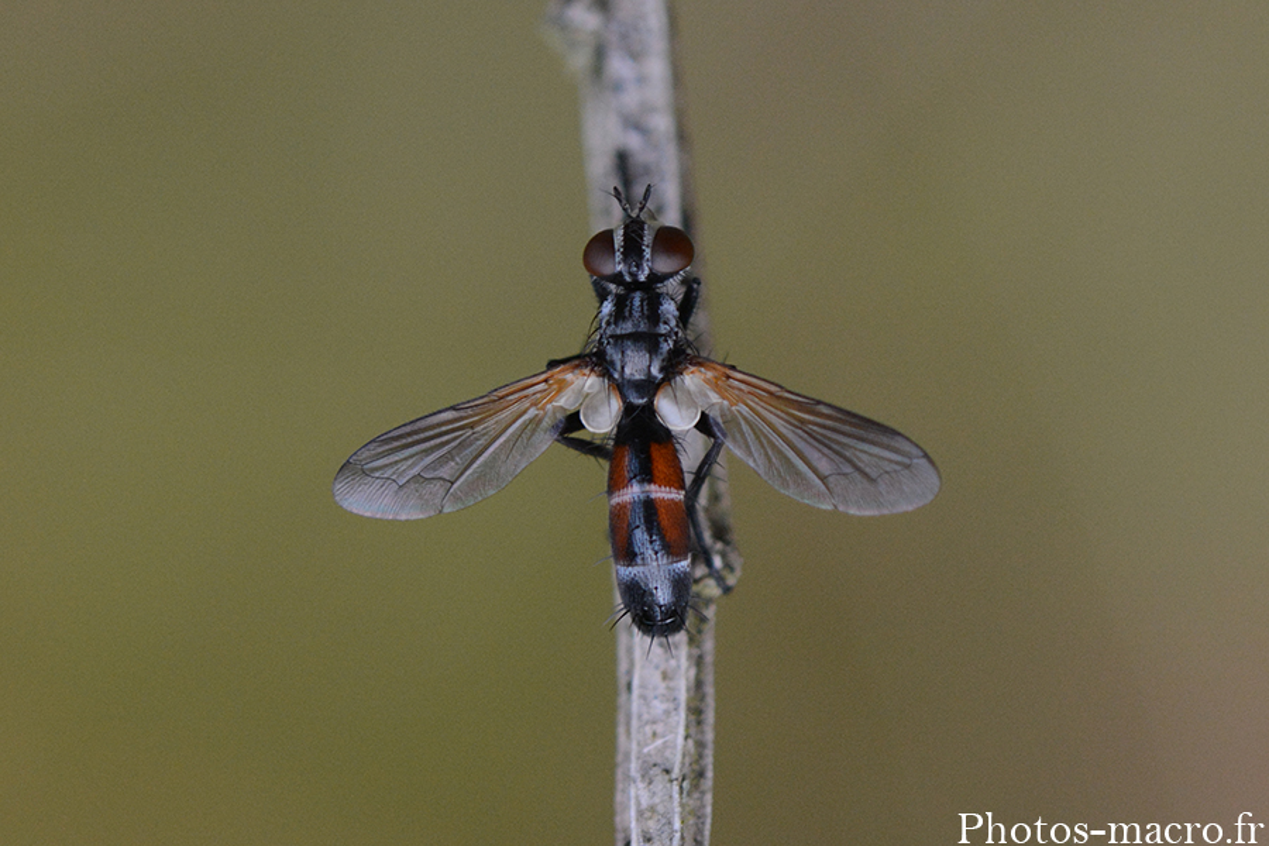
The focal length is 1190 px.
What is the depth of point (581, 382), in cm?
3.0
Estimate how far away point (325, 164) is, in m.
0.04
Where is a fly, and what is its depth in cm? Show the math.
Position in the image: (639, 427)
Edge pixels: (360, 449), (931, 461)
Span in the image = √((931 - 360)² + (461 - 449)²) = 571 px
Physical span ≈ 1.4 cm
Depth = focal length · physical span / span in the image = 1190 · 1.4 / 571 = 2.9 cm
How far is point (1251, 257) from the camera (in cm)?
3.8
